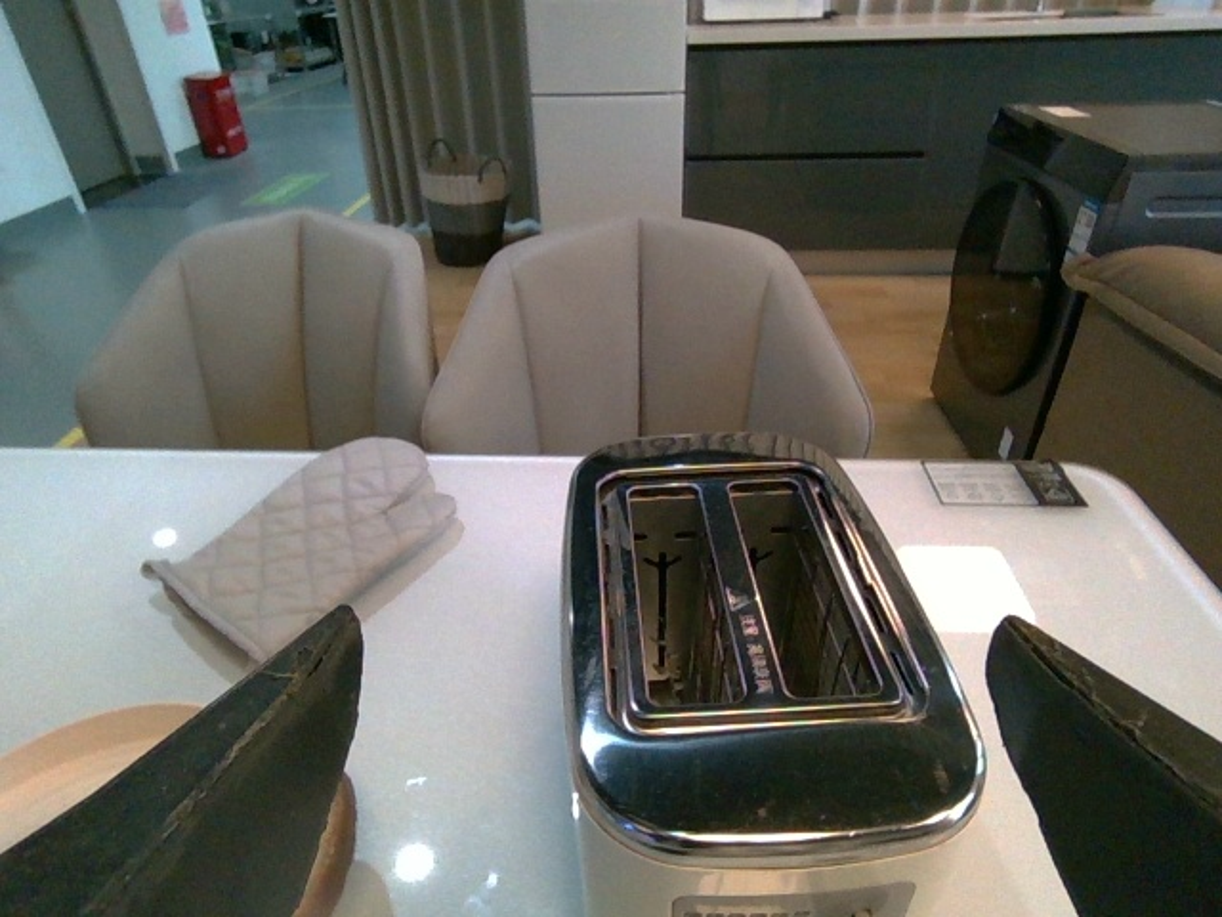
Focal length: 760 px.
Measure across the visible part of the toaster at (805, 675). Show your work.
True span ≈ 15.2 cm
Opposite edges: (562, 675), (957, 675)
Span in pixels = 957 − 562 = 395 px
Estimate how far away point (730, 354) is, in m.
0.89
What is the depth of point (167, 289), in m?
0.94
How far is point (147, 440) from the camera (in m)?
0.95
